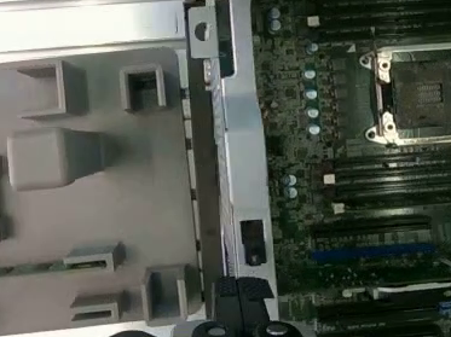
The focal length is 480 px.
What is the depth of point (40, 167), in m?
0.229
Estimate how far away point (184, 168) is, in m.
0.369
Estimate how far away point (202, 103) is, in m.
0.360
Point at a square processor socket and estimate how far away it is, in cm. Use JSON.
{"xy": [426, 99], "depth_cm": 36.1}
